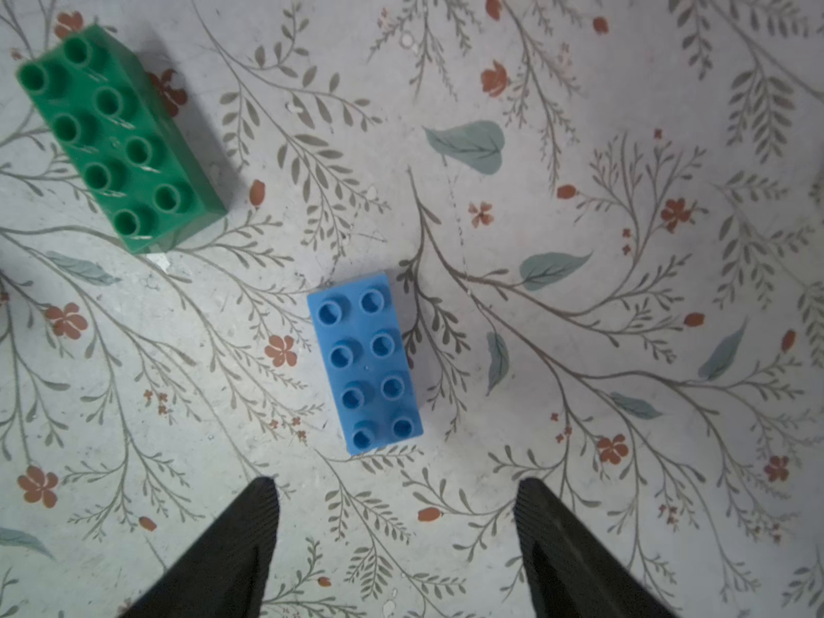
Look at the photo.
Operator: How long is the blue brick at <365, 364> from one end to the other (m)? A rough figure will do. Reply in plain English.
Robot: Probably 0.06m.
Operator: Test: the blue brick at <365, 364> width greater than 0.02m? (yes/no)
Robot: yes
